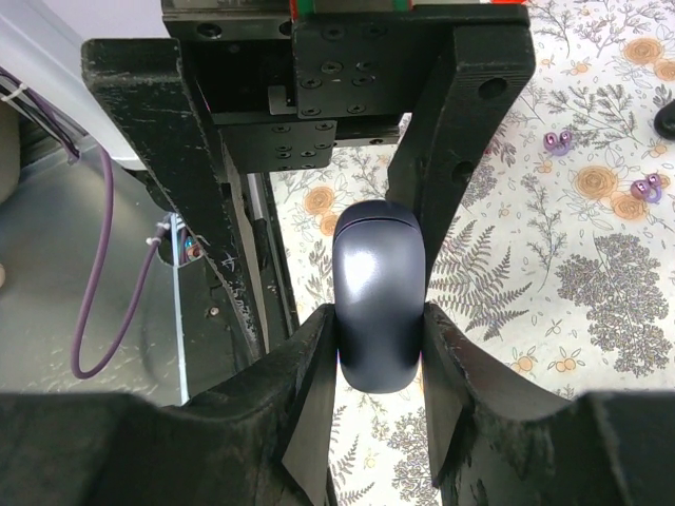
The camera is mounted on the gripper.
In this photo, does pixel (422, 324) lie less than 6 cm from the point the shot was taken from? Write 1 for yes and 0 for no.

0

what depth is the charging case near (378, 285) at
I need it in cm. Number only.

12.3

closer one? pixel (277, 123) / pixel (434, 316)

pixel (434, 316)

